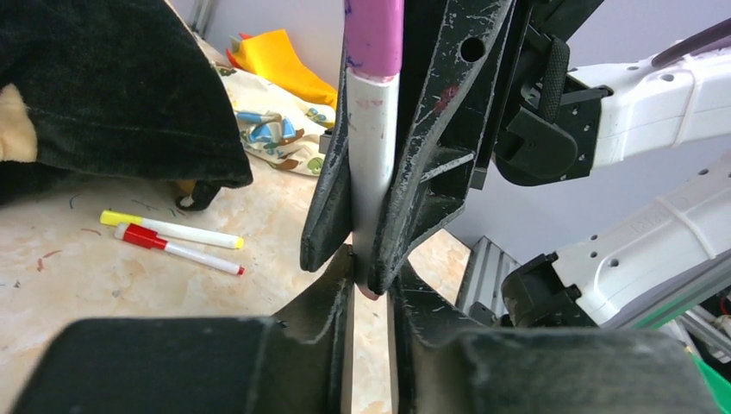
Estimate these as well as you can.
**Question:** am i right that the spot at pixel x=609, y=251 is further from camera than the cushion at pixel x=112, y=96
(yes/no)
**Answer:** Yes

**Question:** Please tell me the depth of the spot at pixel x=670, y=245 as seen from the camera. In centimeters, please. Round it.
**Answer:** 31

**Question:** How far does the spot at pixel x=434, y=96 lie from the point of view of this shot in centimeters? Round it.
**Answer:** 12

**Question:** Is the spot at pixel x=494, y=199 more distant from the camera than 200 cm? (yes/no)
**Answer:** No

